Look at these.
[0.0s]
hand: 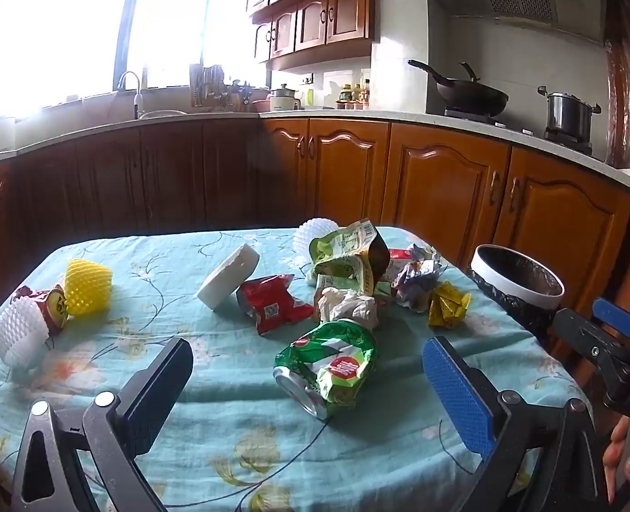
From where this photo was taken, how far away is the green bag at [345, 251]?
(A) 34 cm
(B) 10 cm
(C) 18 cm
A

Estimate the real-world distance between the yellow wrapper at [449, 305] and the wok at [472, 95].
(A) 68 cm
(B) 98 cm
B

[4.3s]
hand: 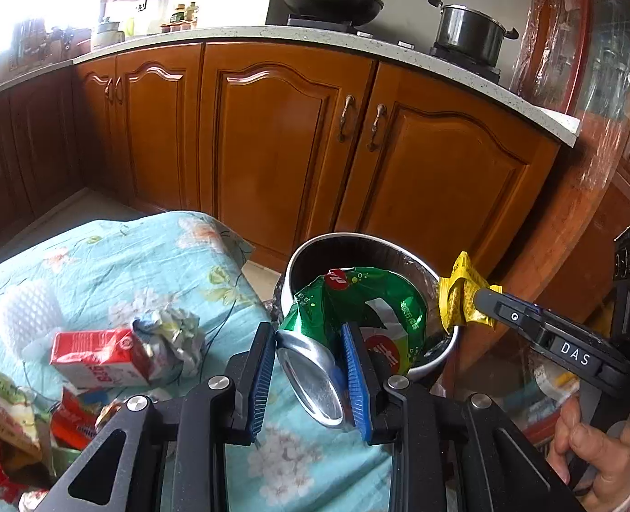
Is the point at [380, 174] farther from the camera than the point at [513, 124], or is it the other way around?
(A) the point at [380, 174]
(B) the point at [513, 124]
A

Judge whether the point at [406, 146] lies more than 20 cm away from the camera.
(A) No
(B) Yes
B

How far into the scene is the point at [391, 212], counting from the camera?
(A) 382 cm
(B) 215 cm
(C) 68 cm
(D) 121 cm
C

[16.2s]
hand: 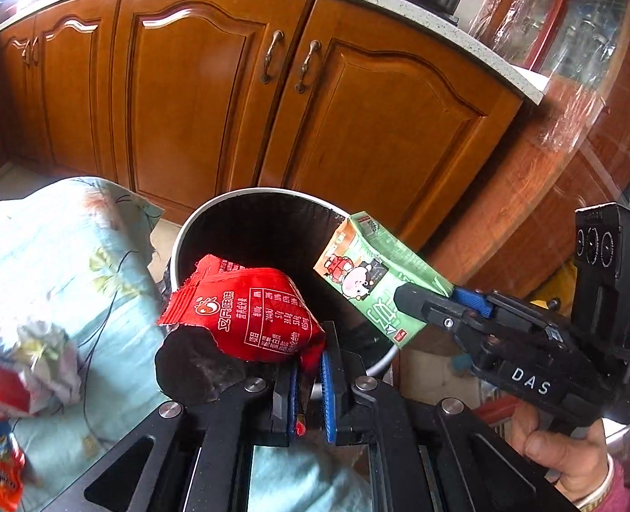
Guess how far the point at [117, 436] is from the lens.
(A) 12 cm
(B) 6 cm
A

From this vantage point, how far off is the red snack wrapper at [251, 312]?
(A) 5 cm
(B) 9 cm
B

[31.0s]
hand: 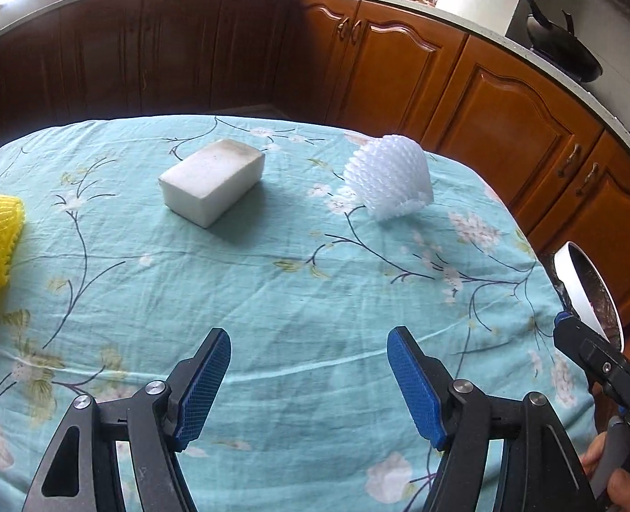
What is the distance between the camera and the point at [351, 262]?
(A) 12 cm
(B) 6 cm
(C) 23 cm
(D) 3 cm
C

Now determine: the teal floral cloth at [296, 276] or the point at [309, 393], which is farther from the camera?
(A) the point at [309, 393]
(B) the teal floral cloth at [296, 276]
B

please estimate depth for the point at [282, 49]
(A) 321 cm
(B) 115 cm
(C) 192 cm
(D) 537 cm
B

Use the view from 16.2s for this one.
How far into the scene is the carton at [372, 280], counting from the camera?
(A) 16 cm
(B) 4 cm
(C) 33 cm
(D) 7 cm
A

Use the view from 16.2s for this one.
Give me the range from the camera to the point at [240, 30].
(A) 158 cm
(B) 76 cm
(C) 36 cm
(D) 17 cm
C

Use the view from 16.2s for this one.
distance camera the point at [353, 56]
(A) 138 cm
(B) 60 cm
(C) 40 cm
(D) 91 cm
C

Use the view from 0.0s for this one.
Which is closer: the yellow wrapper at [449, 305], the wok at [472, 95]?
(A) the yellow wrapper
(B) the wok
A

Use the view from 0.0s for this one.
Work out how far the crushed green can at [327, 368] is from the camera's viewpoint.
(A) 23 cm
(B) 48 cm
A

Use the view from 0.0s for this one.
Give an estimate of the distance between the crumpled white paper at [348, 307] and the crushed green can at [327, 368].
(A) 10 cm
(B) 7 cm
B

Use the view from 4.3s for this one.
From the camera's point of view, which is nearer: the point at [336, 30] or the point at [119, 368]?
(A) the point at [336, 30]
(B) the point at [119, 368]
B

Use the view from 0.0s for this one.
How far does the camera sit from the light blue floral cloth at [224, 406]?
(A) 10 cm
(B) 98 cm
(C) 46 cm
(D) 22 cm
D

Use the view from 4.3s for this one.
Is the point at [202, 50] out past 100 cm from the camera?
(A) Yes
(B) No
B

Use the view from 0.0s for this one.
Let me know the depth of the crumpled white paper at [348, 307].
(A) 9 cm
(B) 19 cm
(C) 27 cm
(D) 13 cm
C

